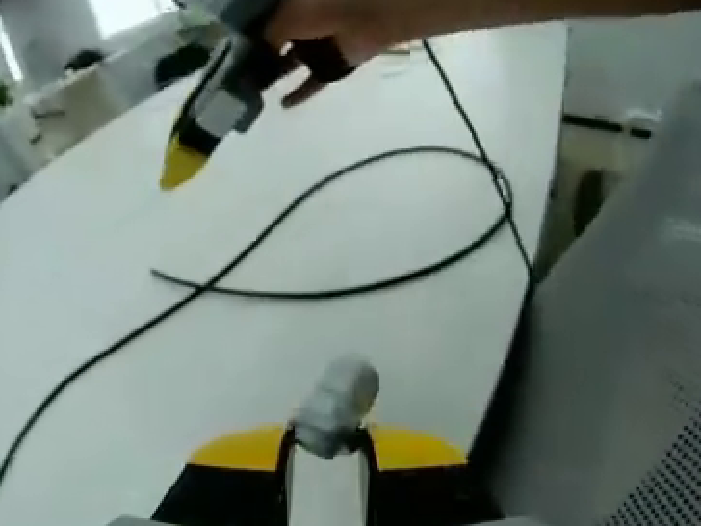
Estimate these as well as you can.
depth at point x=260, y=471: 81 millimetres.
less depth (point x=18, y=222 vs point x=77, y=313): Point x=77, y=313.
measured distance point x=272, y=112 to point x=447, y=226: 499 millimetres.
